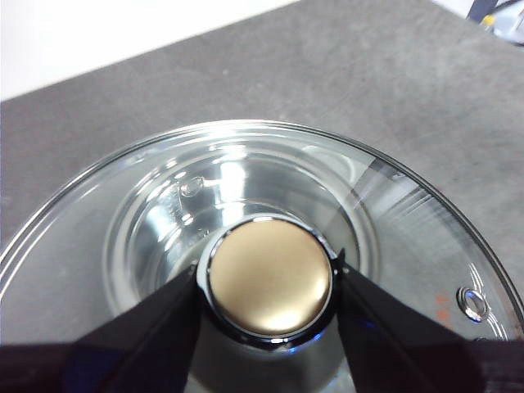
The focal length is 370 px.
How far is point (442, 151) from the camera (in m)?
0.59
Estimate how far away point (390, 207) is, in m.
0.20
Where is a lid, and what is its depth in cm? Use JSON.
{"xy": [399, 217], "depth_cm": 19.6}
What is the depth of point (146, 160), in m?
0.20
